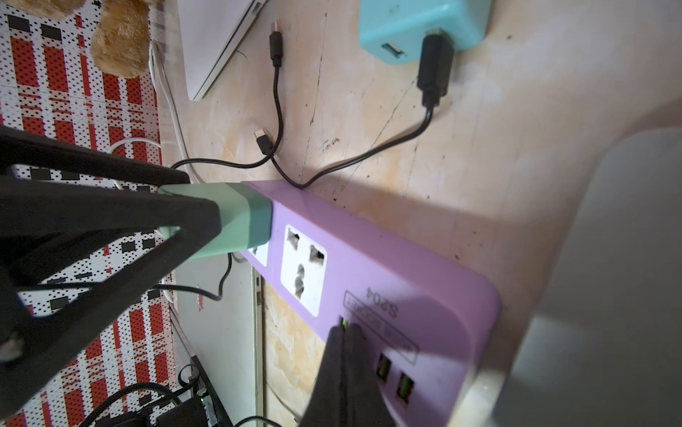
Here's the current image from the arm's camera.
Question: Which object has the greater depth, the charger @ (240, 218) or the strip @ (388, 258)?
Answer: The charger.

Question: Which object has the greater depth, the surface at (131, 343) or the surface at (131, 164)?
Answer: The surface at (131, 343).

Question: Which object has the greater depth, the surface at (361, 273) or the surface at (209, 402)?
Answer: The surface at (209, 402).

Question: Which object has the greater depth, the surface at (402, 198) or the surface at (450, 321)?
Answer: The surface at (402, 198).

